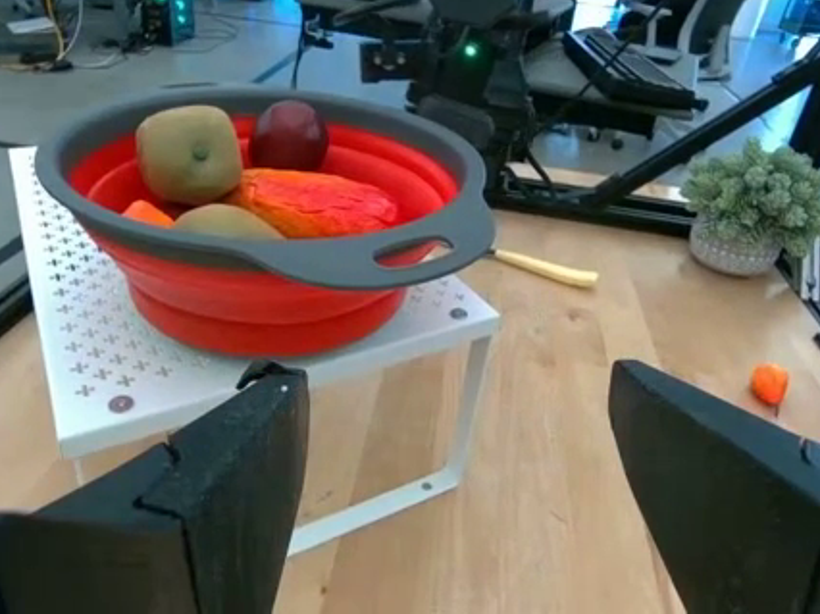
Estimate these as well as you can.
Operator: What is the Euclidean distance from the gripper fingertips to the dark red ball? Use inches. Tell me briefly.
Robot: The dark red ball is located 10.0 inches from the end effector's fingertips.
